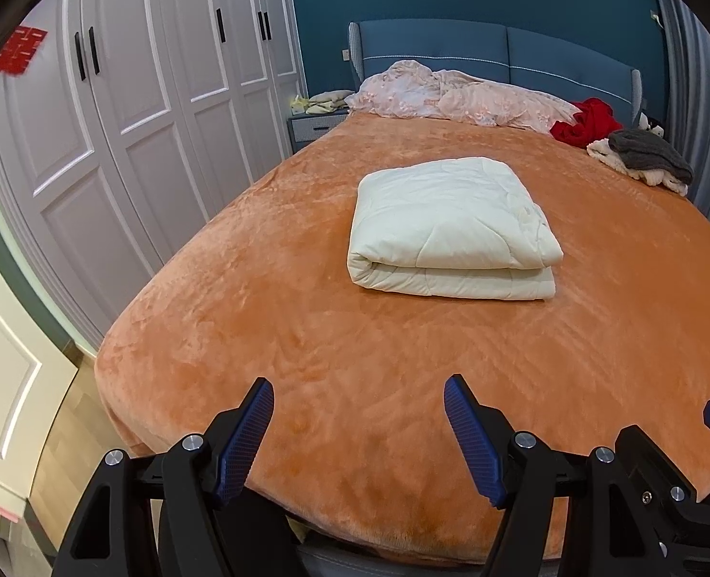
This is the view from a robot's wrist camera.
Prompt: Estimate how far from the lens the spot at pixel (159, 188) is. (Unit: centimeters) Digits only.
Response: 95.7

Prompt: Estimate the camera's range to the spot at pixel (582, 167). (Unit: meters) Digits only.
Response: 0.722

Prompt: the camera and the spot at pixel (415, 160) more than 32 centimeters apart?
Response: yes

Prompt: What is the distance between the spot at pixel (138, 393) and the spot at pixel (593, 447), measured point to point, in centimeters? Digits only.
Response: 50.3

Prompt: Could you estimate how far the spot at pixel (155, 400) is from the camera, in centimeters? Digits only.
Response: 26.9

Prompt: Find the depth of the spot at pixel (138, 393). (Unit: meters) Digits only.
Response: 0.276

